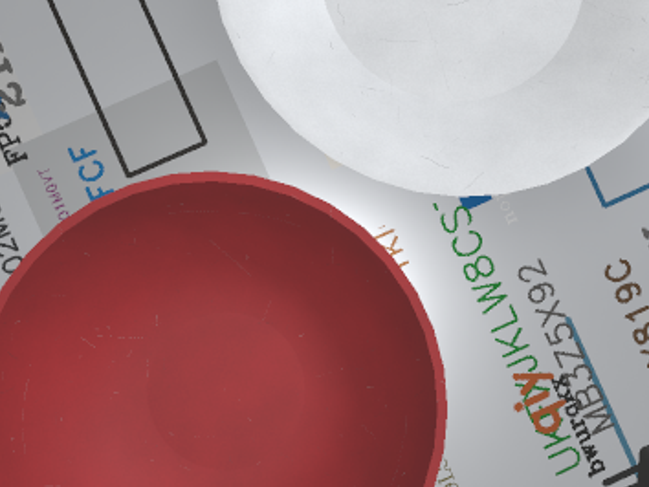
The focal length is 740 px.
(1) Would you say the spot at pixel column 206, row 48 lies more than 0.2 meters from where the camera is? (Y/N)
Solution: Y
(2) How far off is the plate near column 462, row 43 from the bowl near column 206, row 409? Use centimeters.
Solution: approximately 15.9 centimeters
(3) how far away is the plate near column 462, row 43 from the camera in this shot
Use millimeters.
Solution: approximately 271 millimeters
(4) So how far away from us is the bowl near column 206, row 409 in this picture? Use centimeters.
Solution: approximately 25.8 centimeters
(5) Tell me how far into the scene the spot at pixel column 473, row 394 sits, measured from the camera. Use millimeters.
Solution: approximately 265 millimeters
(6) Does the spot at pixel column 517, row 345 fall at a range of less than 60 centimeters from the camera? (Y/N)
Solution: Y
